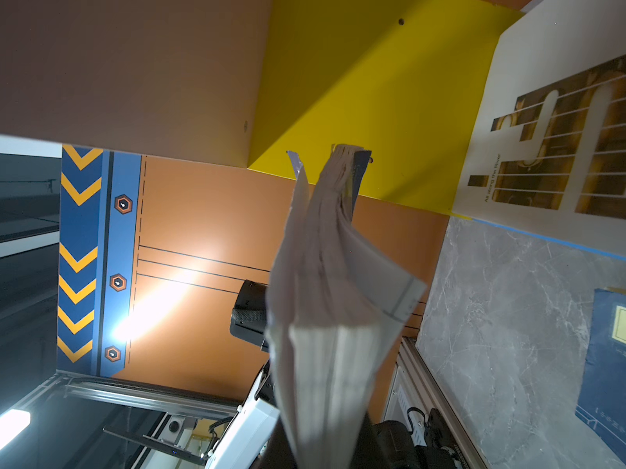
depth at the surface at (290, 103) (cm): 26.7
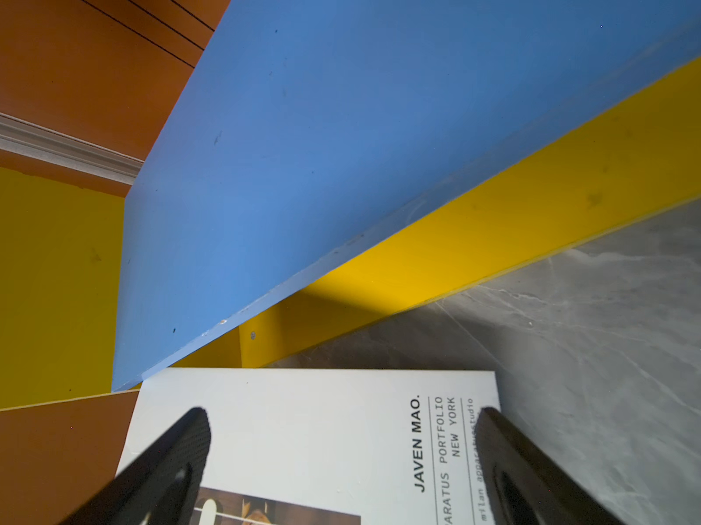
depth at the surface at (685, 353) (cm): 14.6
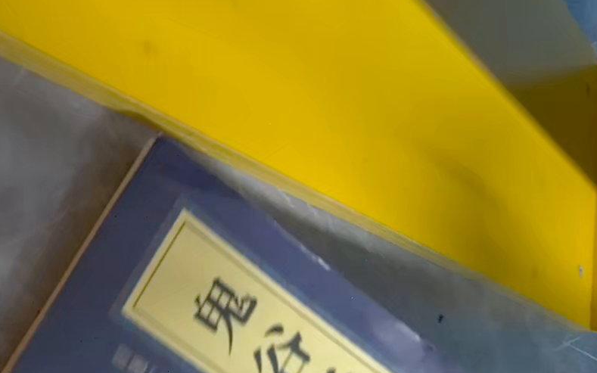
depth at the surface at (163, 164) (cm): 13.2
